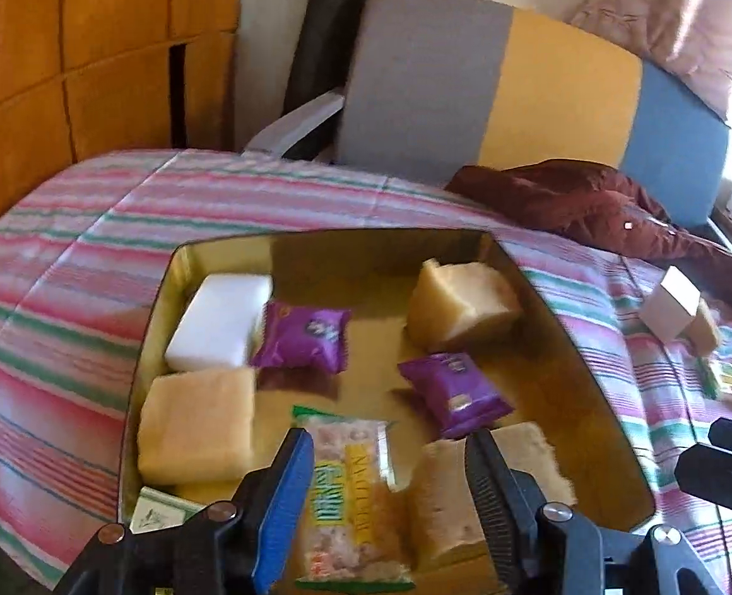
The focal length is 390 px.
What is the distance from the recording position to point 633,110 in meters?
0.770

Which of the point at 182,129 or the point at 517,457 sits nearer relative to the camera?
the point at 517,457

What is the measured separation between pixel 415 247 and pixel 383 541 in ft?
0.791

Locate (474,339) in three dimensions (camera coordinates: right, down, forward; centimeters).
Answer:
(8.2, 3.1, 28.5)

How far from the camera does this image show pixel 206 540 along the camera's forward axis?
62 mm

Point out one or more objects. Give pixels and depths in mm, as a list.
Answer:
- green box (161, 512): 145 mm
- snack bar (350, 499): 179 mm

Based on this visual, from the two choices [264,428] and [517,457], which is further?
[264,428]

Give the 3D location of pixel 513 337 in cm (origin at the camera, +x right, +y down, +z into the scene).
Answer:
(12.1, 3.1, 30.2)

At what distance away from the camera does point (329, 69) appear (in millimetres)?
962

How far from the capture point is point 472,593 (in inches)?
6.31

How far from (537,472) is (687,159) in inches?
44.77

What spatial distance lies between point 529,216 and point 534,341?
0.228 m

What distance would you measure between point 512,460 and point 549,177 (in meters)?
0.517

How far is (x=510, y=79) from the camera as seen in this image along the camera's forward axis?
2.714 ft

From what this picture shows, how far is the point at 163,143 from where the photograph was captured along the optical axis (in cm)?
96.2

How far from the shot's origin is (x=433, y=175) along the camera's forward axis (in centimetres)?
99.5

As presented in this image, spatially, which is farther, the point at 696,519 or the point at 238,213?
the point at 238,213

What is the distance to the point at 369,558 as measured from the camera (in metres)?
0.159
